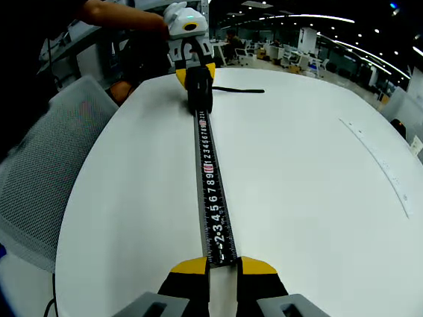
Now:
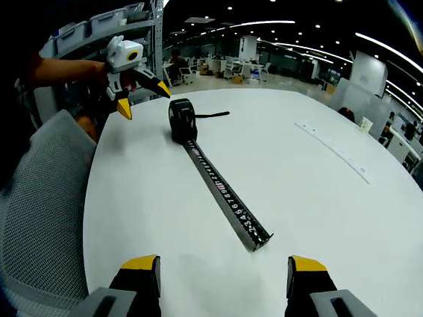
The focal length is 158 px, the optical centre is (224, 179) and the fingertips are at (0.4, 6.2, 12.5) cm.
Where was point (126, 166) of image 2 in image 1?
[133, 133]
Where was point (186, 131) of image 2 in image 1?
[199, 101]
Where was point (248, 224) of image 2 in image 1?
[218, 229]
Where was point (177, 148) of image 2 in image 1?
[187, 117]
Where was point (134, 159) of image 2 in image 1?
[143, 126]
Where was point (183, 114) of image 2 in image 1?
[196, 80]
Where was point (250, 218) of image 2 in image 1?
[224, 221]
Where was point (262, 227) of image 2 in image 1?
[233, 240]
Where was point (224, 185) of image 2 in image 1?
[215, 168]
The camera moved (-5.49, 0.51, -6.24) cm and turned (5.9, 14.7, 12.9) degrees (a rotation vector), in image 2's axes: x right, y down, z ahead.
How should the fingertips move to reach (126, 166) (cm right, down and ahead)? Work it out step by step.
Same point in image 1: (133, 133)
Lens distortion: too large to triangulate
Depth ≈ 25.7 cm
Right of the camera ≈ -18.6 cm
Down from the camera ≈ -2.5 cm
From the fingertips = (right, down, depth) − fingertips = (-18.6, -2.5, 25.7) − (0.4, 6.2, 12.5) = (-19.0, -8.7, 13.2) cm
Between the fingers? no
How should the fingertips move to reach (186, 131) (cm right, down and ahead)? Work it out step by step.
Same point in image 1: (199, 101)
Lens distortion: small
With the camera's turn undone = (199, 101) rotated by (-5.9, -14.7, -12.9) degrees = (141, 127)
Shift in x = 141 − 186 = -45 px
Pixels from centre = 141 − 224 = -83 px
Depth = (focal length × move right − pixels from centre × move ahead) ÷ shift = (158 × (-5.49) − (-83) × (-6.24)) ÷ (-45) = (-867.42 − 517.92) ÷ (-45) = -1385.34 ÷ (-45) = 30.8 cm
Right of the camera ≈ -7.7 cm
Down from the camera ≈ -9.9 cm
From the fingertips = (right, down, depth) − fingertips = (-7.7, -9.9, 30.8) − (0.4, 6.2, 12.5) = (-8.1, -16.1, 18.3) cm
Between the fingers? no
